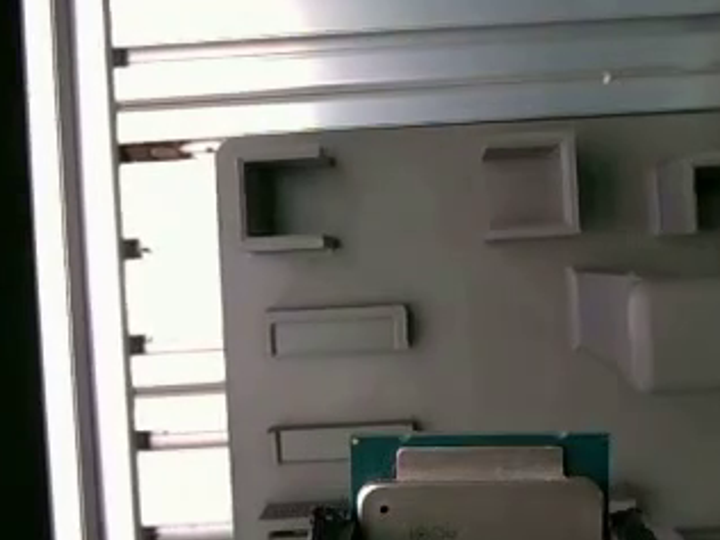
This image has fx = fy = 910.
Which one is deeper in the image, the spot at pixel column 304, row 315 or the spot at pixel column 477, row 538?
A) the spot at pixel column 477, row 538
B) the spot at pixel column 304, row 315
B)
How much distance separates the camera from the grey tray at column 436, row 197?
A) 64.4 cm
B) 36.3 cm
B)
What's the depth to the spot at pixel column 153, row 431?
A) 24.9 cm
B) 38.2 cm
B)
Judging from the image, how far is the spot at pixel column 48, row 260 from the grey tray at column 436, row 197?
A) 9.7 cm
B) 16.2 cm
C) 44.6 cm
D) 26.9 cm
B)
